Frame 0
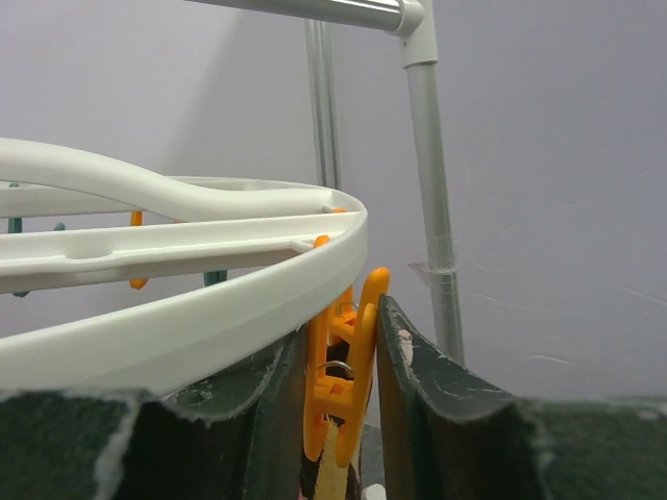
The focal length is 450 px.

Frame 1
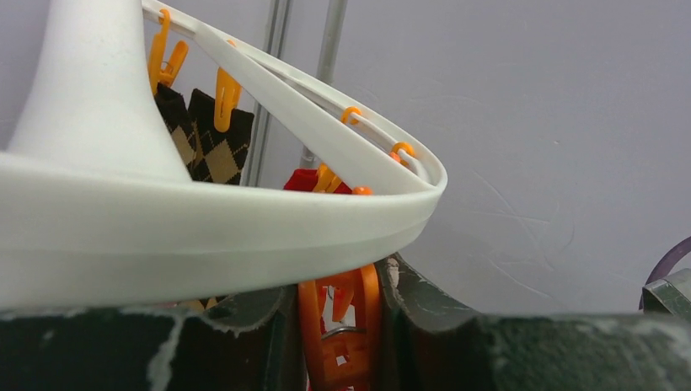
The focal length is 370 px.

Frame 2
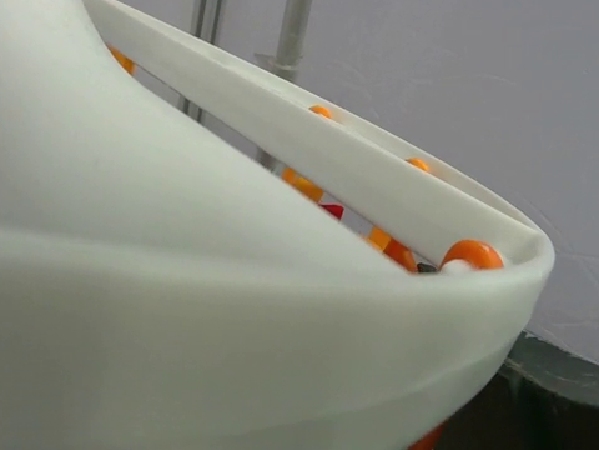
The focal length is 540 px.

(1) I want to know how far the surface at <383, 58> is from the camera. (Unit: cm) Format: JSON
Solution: {"result_cm": 61.2}
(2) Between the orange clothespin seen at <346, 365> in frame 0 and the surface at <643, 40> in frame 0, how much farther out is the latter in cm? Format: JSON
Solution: {"result_cm": 33.7}
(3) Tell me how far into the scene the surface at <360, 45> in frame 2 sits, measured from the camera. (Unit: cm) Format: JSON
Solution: {"result_cm": 62.3}
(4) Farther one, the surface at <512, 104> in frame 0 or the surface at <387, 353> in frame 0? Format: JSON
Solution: {"result": "surface at <512, 104> in frame 0"}
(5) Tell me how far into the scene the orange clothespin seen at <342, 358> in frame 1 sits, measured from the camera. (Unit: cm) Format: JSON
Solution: {"result_cm": 10.3}
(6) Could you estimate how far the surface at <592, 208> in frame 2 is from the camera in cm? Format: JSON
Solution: {"result_cm": 53.9}
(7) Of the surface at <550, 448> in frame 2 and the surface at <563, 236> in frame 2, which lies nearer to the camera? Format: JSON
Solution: {"result": "surface at <550, 448> in frame 2"}
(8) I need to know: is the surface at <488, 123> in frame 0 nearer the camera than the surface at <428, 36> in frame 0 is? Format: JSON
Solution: {"result": false}
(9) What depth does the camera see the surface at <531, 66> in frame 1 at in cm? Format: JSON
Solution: {"result_cm": 51.4}
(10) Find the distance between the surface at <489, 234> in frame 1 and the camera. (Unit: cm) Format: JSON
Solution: {"result_cm": 60.9}
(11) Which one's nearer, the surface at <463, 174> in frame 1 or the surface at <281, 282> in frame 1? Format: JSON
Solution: {"result": "surface at <281, 282> in frame 1"}
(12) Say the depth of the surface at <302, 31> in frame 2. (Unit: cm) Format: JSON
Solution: {"result_cm": 44.3}
